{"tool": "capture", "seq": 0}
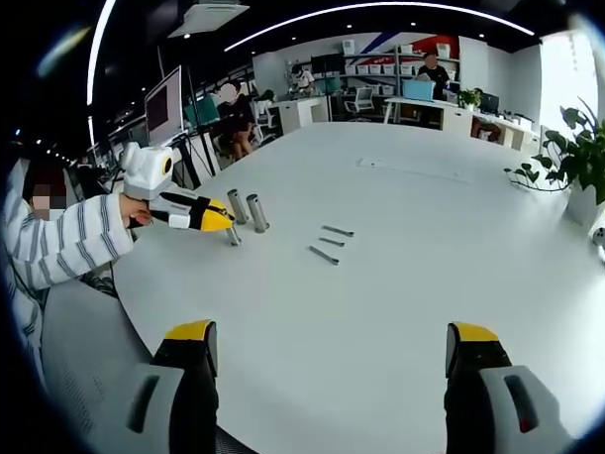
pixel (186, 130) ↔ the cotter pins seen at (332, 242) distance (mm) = 599
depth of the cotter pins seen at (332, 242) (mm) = 303
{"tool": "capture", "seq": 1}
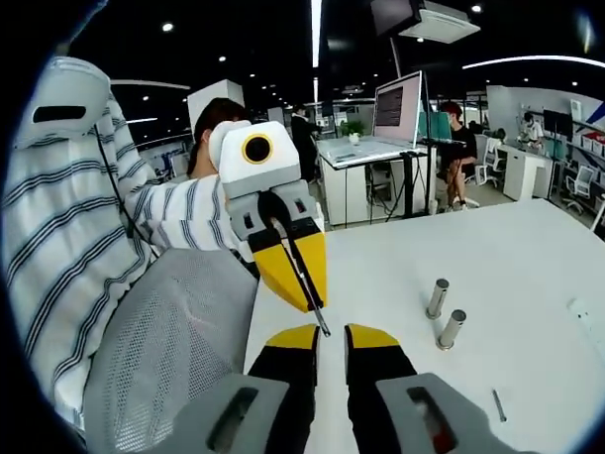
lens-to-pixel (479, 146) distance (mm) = 1681
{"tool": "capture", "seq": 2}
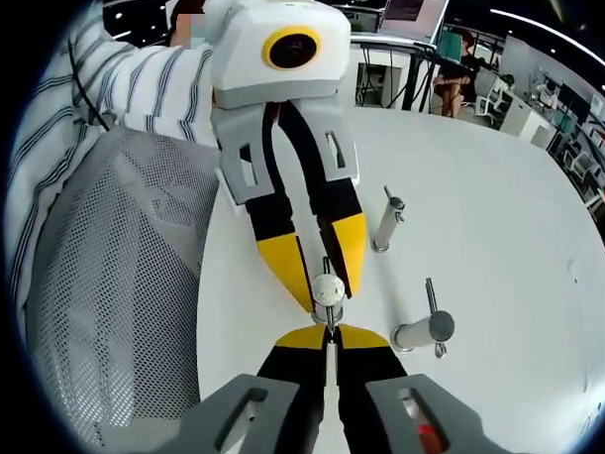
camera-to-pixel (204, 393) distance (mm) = 125
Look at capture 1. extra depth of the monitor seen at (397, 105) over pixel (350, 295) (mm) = 230
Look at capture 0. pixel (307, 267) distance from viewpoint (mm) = 274
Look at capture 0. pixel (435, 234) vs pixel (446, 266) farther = pixel (435, 234)
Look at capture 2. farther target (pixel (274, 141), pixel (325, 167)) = pixel (274, 141)
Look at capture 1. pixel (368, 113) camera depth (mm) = 4641
